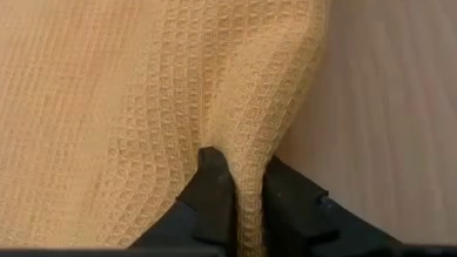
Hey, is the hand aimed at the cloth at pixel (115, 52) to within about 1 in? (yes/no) No.
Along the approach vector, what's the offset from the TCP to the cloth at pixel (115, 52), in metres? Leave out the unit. 0.076
